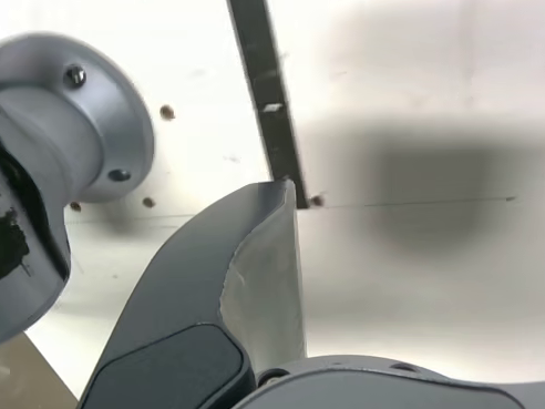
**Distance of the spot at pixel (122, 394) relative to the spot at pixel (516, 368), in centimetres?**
34.4 centimetres

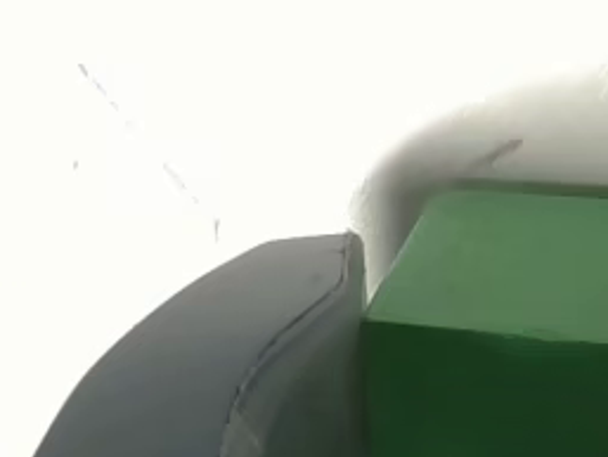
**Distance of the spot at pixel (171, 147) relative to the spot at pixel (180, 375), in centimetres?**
8.4 centimetres

